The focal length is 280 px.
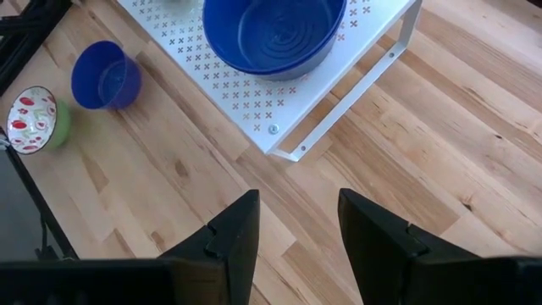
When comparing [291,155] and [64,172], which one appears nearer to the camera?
[291,155]

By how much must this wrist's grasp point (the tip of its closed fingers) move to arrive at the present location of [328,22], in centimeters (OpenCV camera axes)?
(3.4, -13.2, 12.6)

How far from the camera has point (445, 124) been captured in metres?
0.335

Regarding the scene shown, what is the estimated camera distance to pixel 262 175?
0.397m

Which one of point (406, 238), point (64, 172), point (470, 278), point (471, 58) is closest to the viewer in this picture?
point (470, 278)

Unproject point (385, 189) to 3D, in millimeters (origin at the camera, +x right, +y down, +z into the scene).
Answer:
(138, 45, 347)

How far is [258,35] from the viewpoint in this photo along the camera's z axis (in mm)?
260

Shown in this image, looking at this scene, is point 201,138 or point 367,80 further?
point 201,138

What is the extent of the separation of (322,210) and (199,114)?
243 millimetres

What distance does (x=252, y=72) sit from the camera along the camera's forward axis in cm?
21.5

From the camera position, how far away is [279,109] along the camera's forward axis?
0.833ft

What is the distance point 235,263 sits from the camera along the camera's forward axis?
2.62 inches

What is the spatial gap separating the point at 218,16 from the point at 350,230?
22.2 centimetres

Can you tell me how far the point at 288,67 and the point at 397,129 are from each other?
204 millimetres

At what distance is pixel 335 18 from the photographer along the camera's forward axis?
8.46 inches

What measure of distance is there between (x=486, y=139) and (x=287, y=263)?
29.0 cm

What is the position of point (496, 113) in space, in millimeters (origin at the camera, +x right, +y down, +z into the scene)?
(260, -48, 320)

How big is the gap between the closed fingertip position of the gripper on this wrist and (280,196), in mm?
280

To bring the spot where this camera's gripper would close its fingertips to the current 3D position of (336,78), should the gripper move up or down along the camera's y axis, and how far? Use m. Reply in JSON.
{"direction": "up", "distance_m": 0.085}

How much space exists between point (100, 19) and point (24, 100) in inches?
8.12

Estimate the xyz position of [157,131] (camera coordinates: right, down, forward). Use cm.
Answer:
(-20.2, -3.7, 46.2)

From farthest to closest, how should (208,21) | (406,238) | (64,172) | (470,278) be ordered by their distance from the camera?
(64,172)
(208,21)
(406,238)
(470,278)

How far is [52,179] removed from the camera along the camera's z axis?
20.52 inches

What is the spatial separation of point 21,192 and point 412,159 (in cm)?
70.7

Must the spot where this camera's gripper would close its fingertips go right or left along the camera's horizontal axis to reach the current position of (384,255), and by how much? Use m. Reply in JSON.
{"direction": "right", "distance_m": 0.017}

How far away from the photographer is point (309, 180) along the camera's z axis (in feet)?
1.235
